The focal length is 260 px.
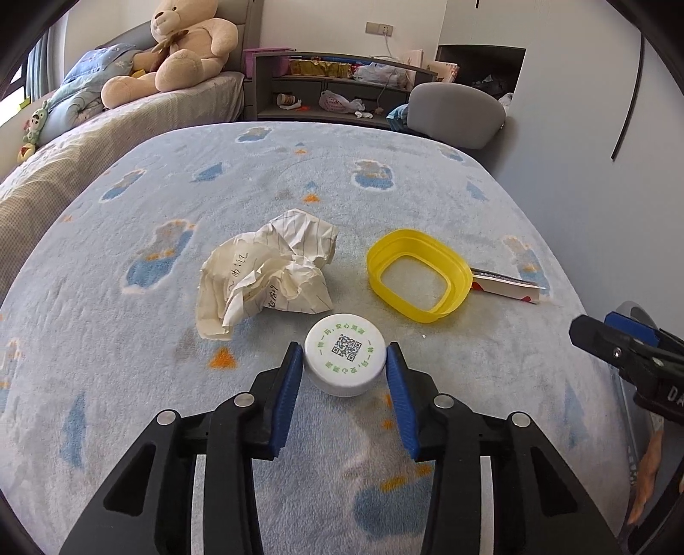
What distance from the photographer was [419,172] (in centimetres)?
32.7

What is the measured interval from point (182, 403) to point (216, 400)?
20 mm

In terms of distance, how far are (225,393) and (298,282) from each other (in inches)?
2.78

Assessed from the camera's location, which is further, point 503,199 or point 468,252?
point 503,199

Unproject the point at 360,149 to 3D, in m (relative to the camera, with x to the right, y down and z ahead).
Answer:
(0.028, -0.191, 0.359)

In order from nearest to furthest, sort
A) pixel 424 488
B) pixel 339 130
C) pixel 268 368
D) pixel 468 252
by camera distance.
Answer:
pixel 424 488 < pixel 268 368 < pixel 468 252 < pixel 339 130

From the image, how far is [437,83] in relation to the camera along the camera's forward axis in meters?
0.60

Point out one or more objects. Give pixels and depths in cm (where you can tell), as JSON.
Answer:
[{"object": "QR code", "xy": [345, 357], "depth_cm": 11.4}, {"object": "teddy bear", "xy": [179, 51]}, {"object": "grey chair", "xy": [458, 113], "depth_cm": 67.0}, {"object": "crumpled paper ball", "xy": [267, 273], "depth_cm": 13.6}, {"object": "yellow plastic ring", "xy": [419, 275]}, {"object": "blue blanket", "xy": [127, 377], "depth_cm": 10.9}]

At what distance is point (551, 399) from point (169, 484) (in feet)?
0.70

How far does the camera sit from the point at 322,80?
3.731 ft

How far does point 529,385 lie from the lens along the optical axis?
0.444 ft

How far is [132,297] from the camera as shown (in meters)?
0.15

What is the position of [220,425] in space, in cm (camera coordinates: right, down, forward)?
(-3.5, 4.2, 6.1)

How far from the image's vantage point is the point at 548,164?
0.53 m

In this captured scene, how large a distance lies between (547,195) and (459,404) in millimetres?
777

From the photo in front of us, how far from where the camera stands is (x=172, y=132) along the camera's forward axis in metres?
0.41

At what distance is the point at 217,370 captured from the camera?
125mm

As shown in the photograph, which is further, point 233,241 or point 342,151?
point 342,151
